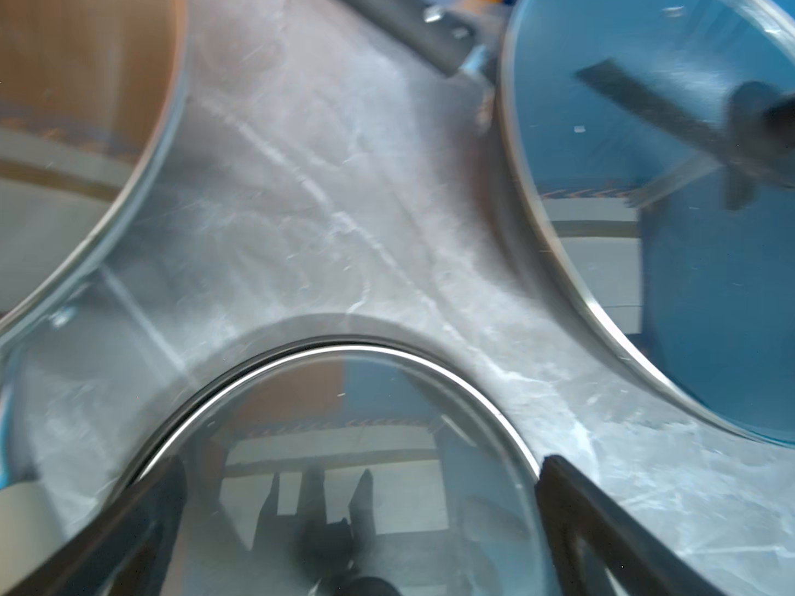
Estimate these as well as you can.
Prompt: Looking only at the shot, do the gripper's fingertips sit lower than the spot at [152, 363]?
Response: yes

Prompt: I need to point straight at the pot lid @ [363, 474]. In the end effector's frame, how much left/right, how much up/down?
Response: 0.001 m left, 0.105 m down

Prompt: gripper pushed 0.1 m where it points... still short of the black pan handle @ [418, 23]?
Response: yes

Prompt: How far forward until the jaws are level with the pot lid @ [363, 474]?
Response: 0.076 m

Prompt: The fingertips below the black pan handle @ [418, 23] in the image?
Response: yes

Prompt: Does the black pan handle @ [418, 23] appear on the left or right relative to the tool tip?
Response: right

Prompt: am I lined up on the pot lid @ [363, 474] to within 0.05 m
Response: no

